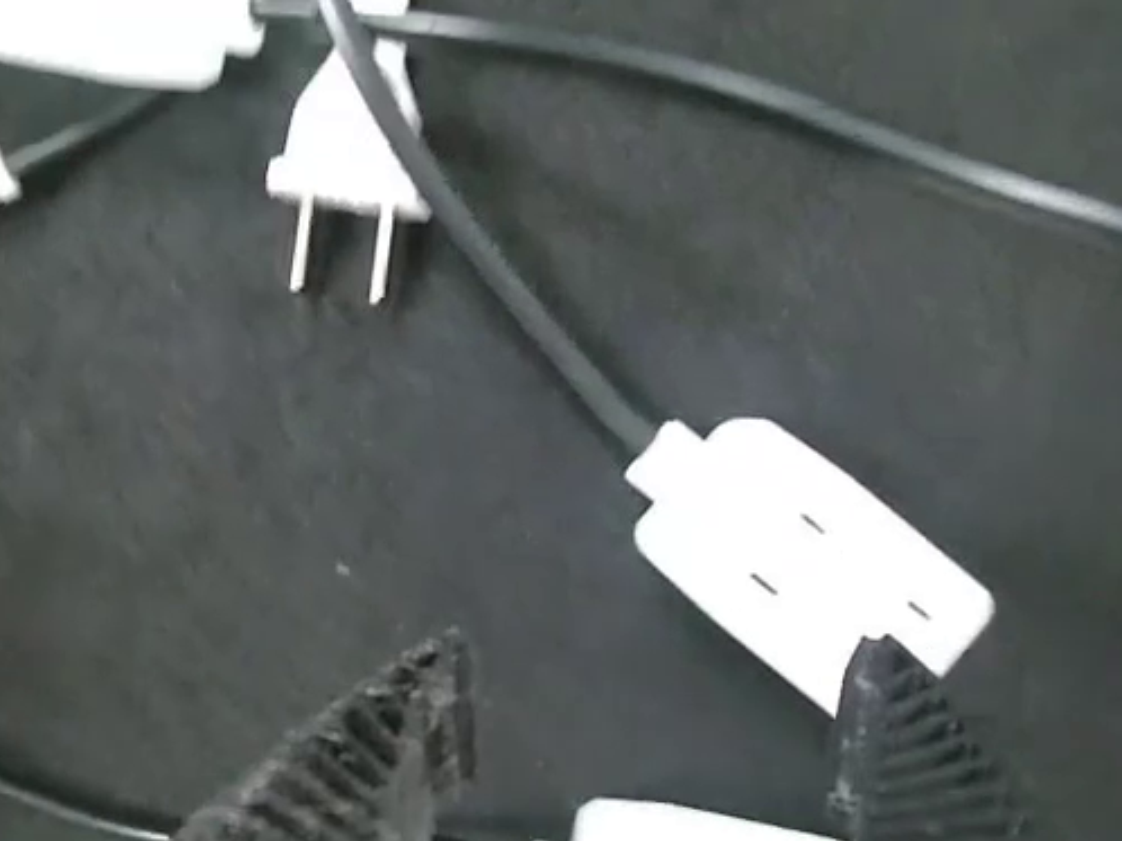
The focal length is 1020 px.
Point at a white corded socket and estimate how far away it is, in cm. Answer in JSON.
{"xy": [762, 530], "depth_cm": 15.7}
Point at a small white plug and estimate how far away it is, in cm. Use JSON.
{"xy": [336, 163], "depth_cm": 15.3}
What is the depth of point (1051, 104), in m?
0.165
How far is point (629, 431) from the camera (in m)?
0.165
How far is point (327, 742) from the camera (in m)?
0.109
